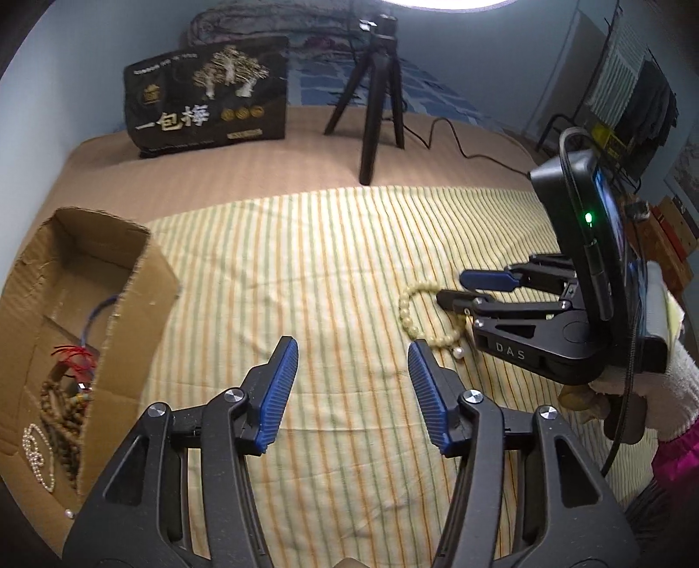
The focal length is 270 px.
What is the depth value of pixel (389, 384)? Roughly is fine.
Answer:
16 cm
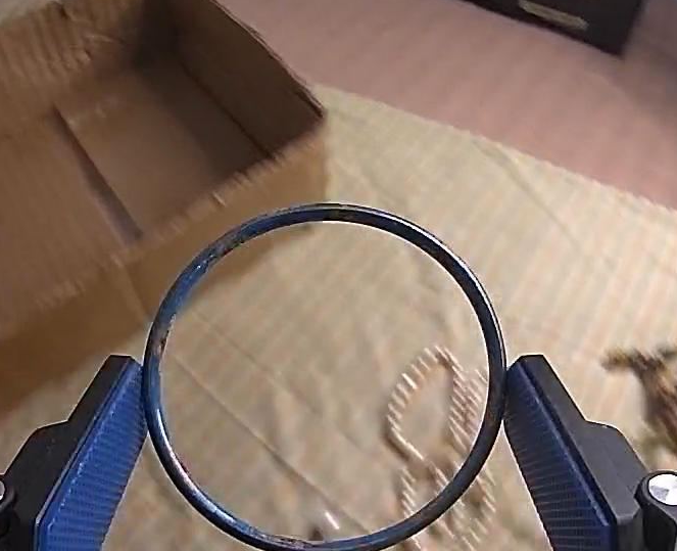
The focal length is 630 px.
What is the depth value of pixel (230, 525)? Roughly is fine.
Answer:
11 cm
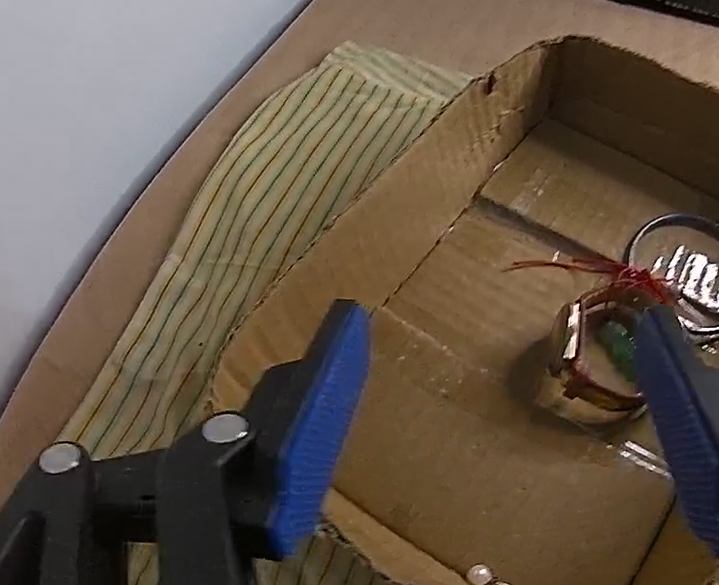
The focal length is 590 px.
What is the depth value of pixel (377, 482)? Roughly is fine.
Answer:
23 cm
